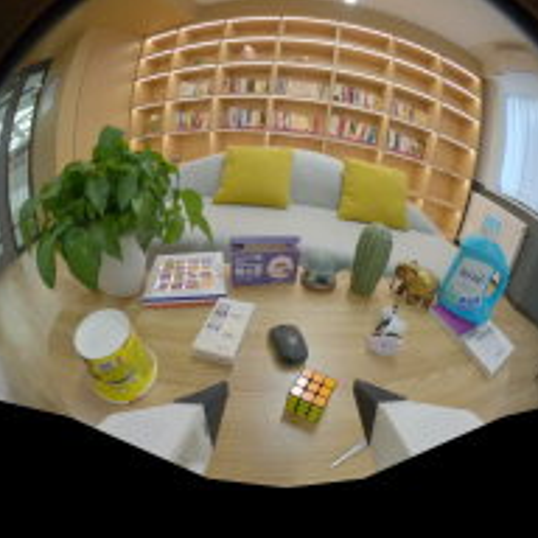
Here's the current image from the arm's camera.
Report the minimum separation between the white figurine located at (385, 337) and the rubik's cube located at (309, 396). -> 5.7 in
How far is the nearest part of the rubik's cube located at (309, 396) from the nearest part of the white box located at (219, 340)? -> 4.4 in
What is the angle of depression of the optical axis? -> 32°
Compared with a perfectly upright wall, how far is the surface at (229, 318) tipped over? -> 88°
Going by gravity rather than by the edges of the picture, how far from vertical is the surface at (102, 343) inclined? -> 89°
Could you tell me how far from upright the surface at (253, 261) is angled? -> 4°
